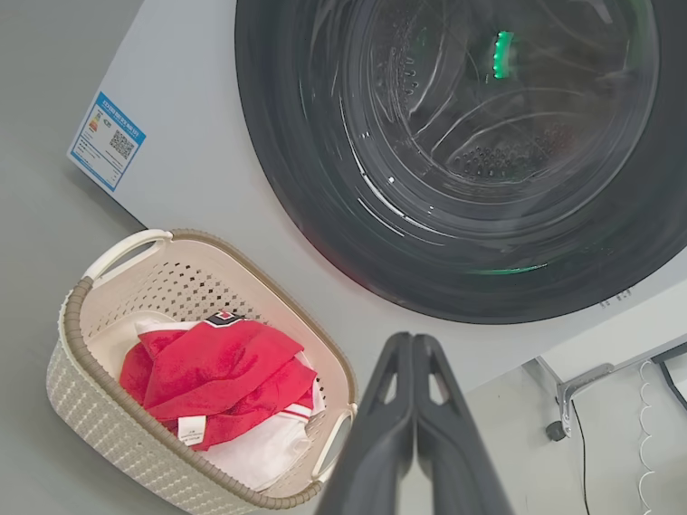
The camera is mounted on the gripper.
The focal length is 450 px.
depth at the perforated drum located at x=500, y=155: 43.9 cm.
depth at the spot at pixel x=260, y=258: 55.9 cm.
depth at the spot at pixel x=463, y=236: 46.2 cm.
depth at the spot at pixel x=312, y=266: 54.0 cm.
